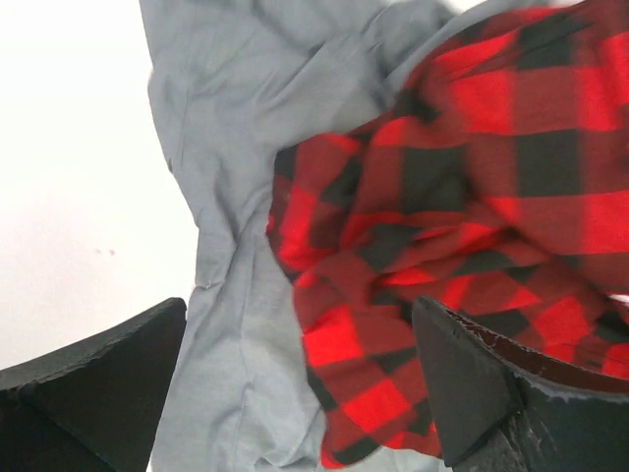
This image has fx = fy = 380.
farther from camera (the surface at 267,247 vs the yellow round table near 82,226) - not in the image
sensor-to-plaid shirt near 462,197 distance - 0.218 m
